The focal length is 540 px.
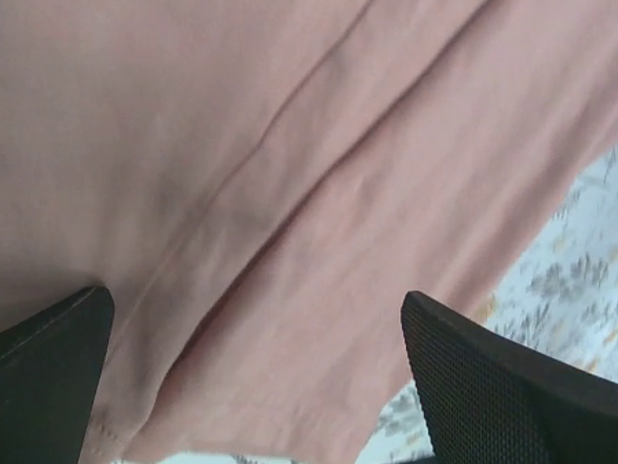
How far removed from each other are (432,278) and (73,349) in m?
0.168

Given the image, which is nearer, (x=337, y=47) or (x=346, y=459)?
(x=337, y=47)

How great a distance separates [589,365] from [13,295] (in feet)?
1.614

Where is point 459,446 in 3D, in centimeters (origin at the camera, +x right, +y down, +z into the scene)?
(2.9, 4.2, 10.9)

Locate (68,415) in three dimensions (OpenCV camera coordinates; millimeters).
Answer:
(-53, 40, 114)

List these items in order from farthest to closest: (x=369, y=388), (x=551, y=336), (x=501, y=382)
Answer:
(x=551, y=336) > (x=369, y=388) > (x=501, y=382)

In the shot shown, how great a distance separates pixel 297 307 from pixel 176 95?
0.095 m

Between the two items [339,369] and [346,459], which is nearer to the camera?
[339,369]

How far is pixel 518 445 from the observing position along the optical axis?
85mm

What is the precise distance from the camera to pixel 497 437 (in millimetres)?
92

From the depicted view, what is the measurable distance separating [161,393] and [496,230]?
0.166 metres

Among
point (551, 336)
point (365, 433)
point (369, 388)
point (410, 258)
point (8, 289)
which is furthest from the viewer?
point (551, 336)

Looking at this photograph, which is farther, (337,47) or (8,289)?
(337,47)

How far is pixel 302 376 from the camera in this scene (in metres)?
0.224

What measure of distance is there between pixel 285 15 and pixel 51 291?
9.3 cm

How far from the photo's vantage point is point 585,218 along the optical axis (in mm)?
315

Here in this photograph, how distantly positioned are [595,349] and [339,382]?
1.069ft

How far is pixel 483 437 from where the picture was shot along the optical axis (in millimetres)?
98

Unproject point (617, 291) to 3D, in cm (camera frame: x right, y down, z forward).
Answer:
(22.8, 4.4, 42.1)

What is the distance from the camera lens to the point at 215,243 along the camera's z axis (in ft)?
0.514

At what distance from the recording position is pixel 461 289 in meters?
0.265

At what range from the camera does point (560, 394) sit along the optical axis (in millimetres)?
81

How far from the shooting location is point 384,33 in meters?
0.159
